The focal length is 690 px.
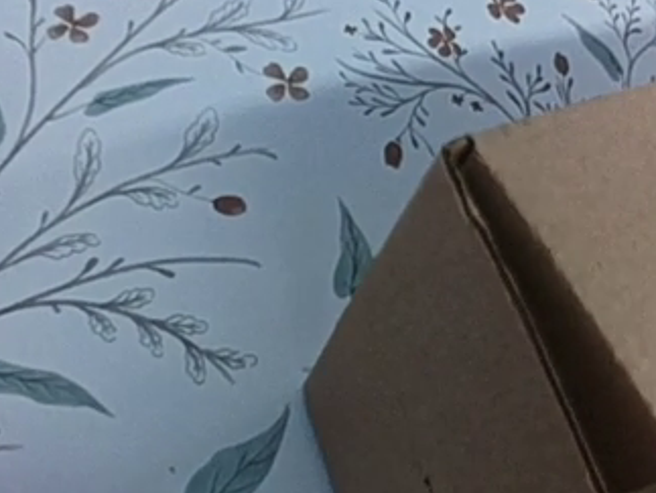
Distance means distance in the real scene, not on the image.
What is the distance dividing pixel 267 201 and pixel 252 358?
0.040 metres

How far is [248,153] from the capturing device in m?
0.178

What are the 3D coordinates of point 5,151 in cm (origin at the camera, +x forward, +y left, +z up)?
(15.8, 8.0, 2.4)

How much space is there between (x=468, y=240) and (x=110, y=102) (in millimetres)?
119

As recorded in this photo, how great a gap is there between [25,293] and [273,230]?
6.2 cm

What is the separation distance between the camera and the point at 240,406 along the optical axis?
153 millimetres

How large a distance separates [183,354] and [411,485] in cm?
6.3

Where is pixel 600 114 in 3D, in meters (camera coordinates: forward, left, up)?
(0.094, -0.039, 0.020)

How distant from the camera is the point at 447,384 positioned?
0.099 meters

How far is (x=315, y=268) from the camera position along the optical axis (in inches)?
6.75

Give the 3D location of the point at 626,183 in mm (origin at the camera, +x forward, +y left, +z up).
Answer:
(88, -41, 9)

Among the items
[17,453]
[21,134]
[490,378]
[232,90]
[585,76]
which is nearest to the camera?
[490,378]

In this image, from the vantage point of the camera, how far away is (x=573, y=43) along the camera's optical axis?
0.236 m

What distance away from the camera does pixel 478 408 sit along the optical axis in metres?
0.093

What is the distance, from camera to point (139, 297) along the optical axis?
0.156 metres

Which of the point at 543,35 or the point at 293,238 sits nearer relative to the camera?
the point at 293,238

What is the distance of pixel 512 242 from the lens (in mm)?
82

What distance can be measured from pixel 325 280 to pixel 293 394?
0.030 metres

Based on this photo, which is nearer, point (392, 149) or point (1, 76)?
point (1, 76)

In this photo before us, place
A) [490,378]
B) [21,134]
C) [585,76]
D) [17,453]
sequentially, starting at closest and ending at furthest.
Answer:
[490,378]
[17,453]
[21,134]
[585,76]

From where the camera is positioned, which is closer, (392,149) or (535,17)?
(392,149)

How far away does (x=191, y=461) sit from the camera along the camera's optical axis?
0.476ft
